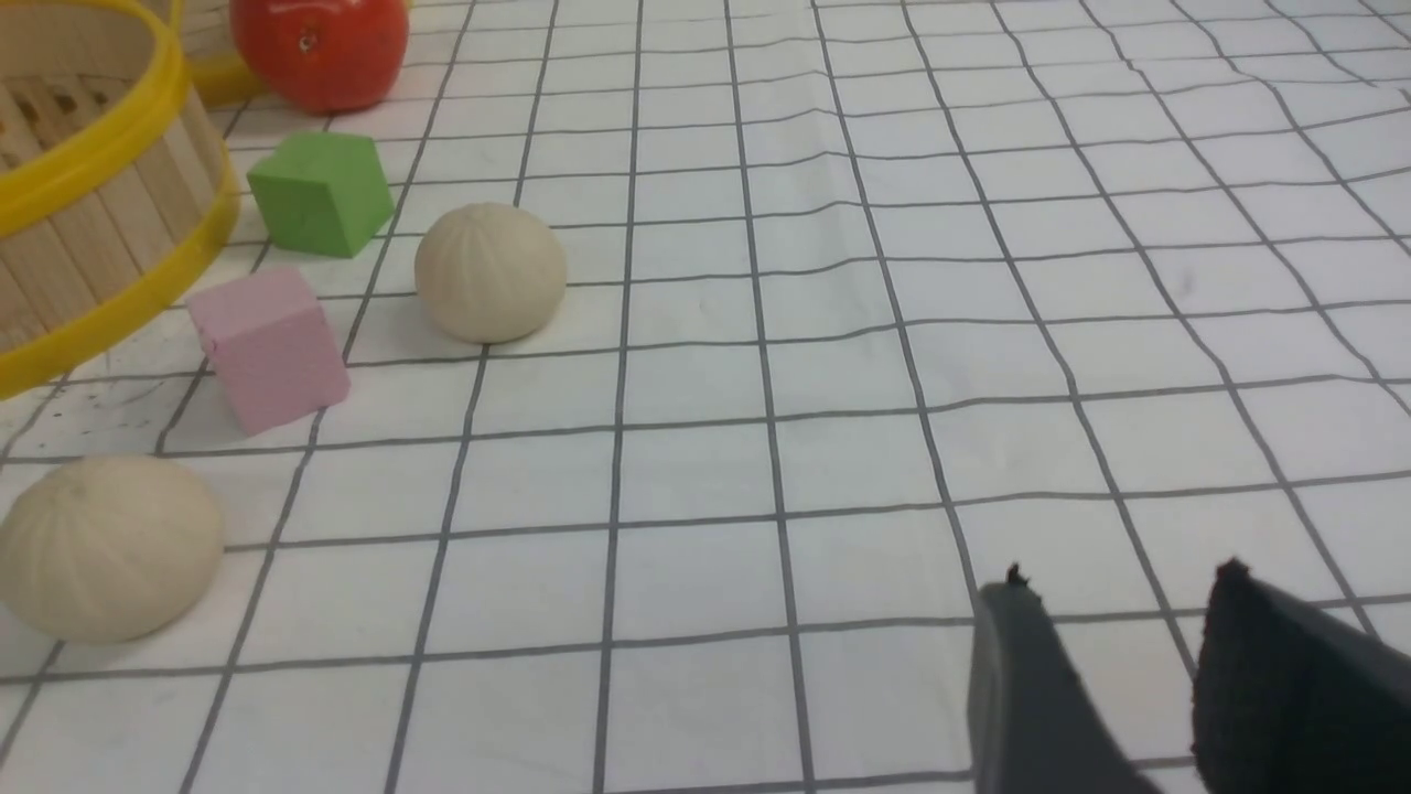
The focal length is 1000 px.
**If the gripper is at the image centre, which way, right or left, must it move in the image to get away from the pink cube @ column 257, row 315?
A) left B) right**
B

**With x increasing rightward, is the step dx from the image centre to the basket @ column 119, row 196 positive?
A) yes B) no**
B

**If the green cube @ column 321, row 189 were knocked straight sideways toward the closer of the photo's left and right edges, which edge would it head for, left or right?
A) right B) left**
B

**If this photo were rotated 90 degrees clockwise, would the basket @ column 119, row 196 end up nearer the top or bottom?
A) bottom B) top**
B

**Suppose the picture is shown in a mirror. Does the green cube @ column 321, row 189 then appear on the left?
A) no B) yes**
A

